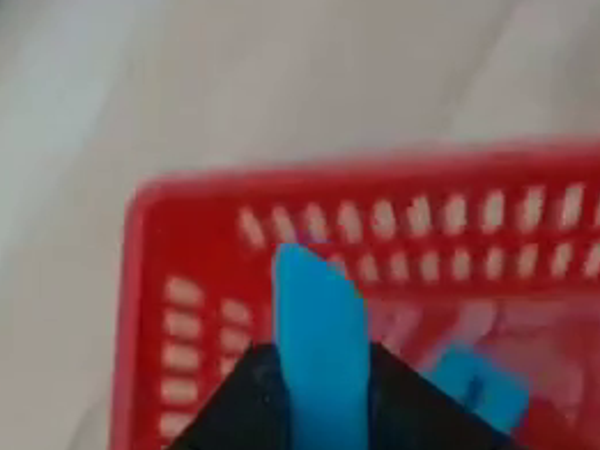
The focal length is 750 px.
Along the viewing direction, how far away is point <272, 446>?
7.3 cm
Find the blue block. Give the pixel, then the depth in centimeters.
<320, 405>, 9.1 cm
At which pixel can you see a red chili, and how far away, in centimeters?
I can't answer that: there isn't a red chili in the photo.
How far off is point <116, 72> from whoever took this picture?
23.5 cm
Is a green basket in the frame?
no
